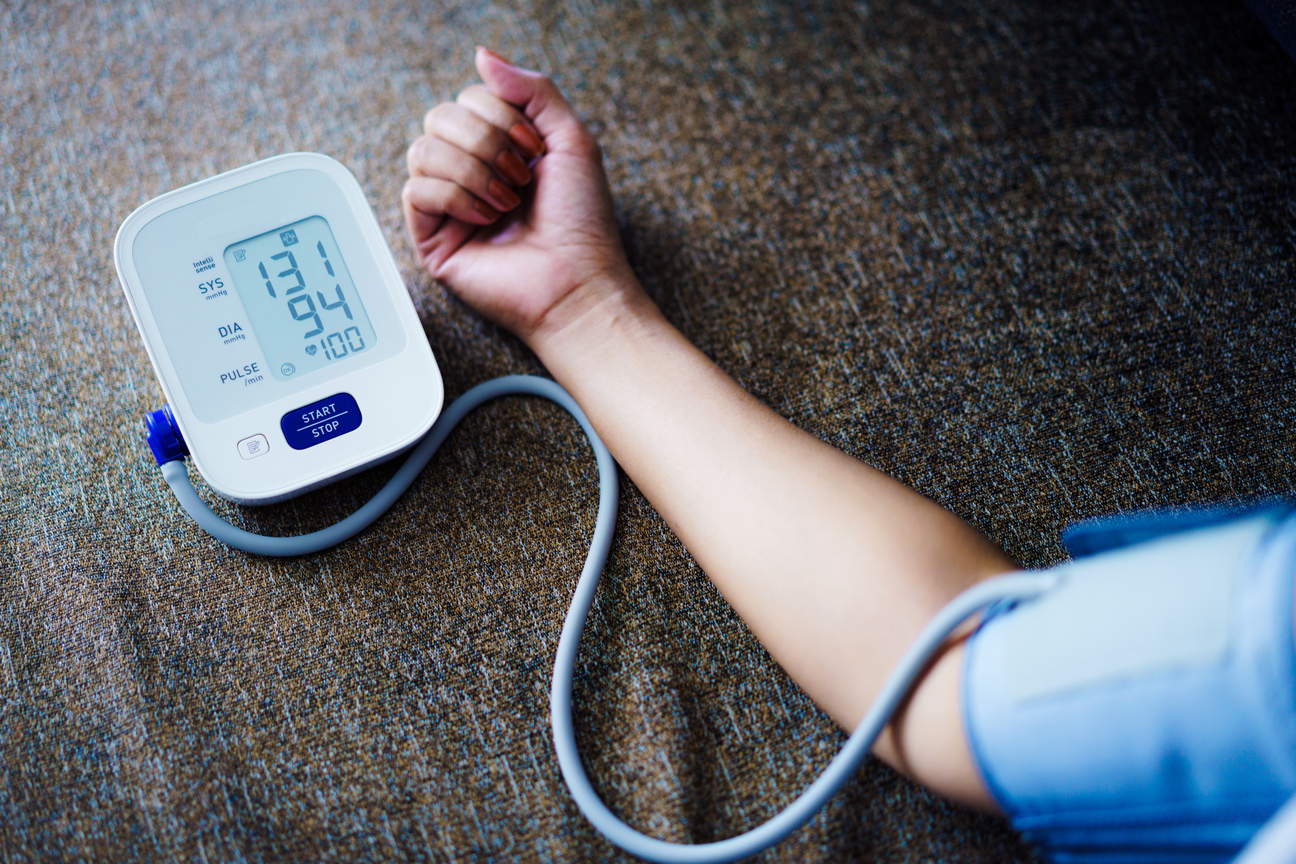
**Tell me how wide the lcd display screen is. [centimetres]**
roughly 4.6 centimetres

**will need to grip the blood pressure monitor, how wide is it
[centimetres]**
Approximately 10.8 centimetres.

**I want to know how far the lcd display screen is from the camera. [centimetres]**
That's 42.3 centimetres.

